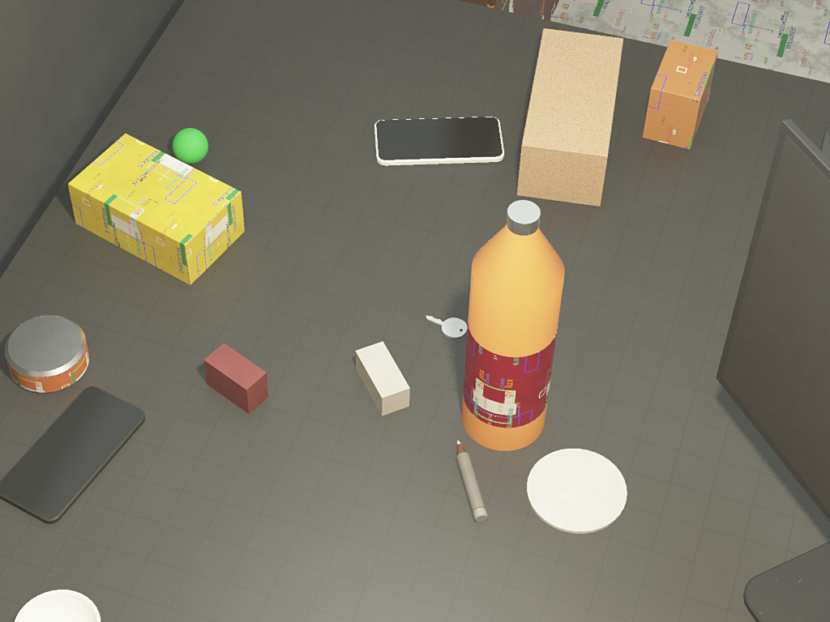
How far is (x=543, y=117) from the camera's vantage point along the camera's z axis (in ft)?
6.233

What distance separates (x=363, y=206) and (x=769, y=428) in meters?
0.577

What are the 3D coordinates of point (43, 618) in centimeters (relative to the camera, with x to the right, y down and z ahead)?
(-35.3, 29.2, 154.9)

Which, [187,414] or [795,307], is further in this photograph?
[187,414]

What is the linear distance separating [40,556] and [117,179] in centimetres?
46.2

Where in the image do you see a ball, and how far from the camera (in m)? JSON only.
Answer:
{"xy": [190, 146], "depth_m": 1.924}

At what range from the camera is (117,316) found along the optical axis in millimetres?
1799

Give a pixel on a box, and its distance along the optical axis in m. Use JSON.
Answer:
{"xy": [157, 208], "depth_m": 1.815}

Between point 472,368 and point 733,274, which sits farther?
point 733,274

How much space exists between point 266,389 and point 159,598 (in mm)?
259

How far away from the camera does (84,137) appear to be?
6.921 ft

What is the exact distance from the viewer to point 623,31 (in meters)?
3.297

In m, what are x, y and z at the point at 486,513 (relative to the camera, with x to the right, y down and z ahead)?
(0.072, 0.203, 1.629)

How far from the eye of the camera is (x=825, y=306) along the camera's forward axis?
1415 millimetres

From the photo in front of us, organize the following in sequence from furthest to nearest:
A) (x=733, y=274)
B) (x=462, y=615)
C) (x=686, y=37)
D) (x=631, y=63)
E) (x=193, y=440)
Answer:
(x=686, y=37) > (x=631, y=63) > (x=733, y=274) > (x=193, y=440) > (x=462, y=615)

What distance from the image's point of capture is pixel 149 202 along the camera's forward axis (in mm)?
1821

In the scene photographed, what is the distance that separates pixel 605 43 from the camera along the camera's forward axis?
1989mm

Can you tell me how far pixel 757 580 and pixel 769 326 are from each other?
25.7 cm

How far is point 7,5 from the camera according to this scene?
1.819 meters
